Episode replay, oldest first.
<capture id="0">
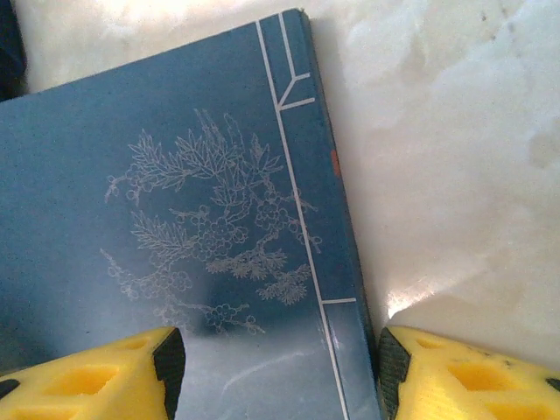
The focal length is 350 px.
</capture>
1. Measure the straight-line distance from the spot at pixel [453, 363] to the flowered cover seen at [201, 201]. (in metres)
0.069 meters
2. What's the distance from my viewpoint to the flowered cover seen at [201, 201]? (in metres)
0.090 meters
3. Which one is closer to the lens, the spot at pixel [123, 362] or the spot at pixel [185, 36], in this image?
the spot at pixel [123, 362]
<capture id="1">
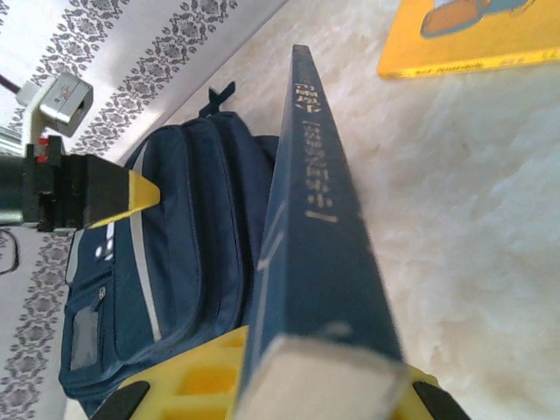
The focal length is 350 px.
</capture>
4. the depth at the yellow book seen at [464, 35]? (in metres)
0.282 meters
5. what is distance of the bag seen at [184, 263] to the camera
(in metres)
0.298 meters
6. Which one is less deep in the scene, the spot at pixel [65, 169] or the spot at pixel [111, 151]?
the spot at pixel [65, 169]
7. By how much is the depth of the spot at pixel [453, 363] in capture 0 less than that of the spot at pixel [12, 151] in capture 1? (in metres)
0.737 meters
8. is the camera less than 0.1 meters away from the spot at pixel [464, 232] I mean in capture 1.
nope
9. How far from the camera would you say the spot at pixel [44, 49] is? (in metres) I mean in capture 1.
0.630 meters
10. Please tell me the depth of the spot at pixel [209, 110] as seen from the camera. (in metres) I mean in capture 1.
0.591 meters
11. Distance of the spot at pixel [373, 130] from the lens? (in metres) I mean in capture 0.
0.081 meters
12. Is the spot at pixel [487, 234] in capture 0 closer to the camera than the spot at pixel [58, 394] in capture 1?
yep
